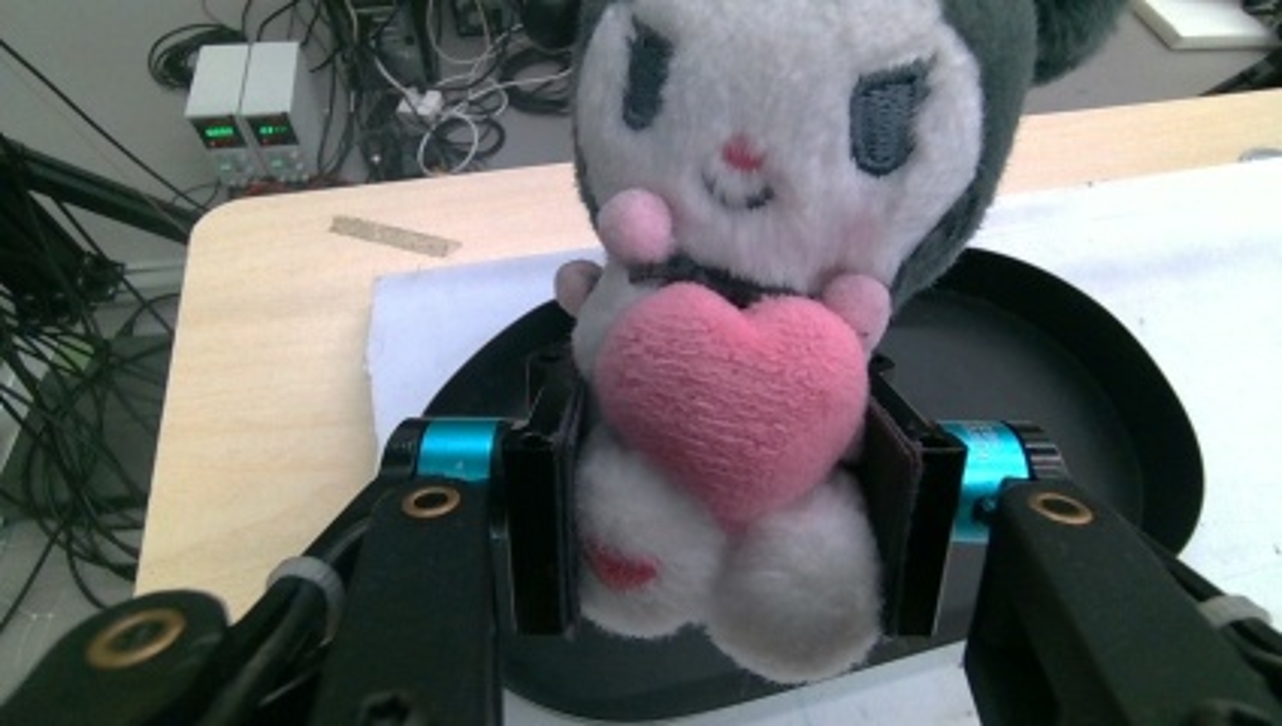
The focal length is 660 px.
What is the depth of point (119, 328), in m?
0.954
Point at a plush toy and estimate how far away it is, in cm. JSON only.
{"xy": [793, 128], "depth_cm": 7.9}
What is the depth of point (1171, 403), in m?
0.261
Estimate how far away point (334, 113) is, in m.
1.369
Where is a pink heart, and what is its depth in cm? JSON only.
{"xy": [733, 385], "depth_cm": 7.7}
